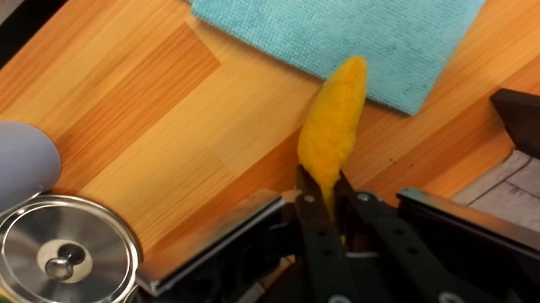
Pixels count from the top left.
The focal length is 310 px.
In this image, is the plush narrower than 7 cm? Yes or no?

yes

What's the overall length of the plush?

Approximately 6.5 cm.

